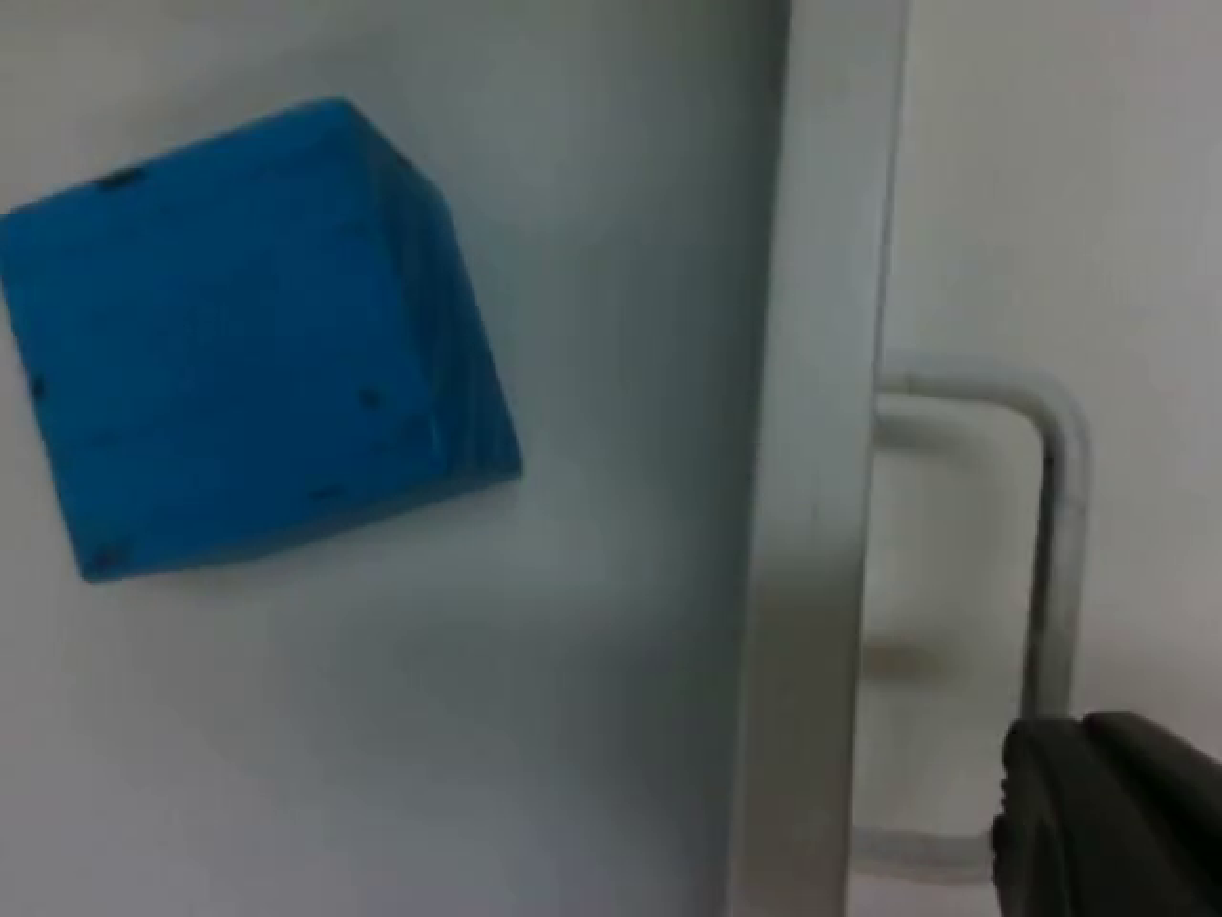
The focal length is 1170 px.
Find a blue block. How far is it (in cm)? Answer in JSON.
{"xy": [243, 314], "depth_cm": 15.5}
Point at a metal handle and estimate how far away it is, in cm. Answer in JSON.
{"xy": [913, 854], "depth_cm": 18.6}
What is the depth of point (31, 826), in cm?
22.8
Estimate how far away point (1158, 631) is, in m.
0.178
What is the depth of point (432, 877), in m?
0.206
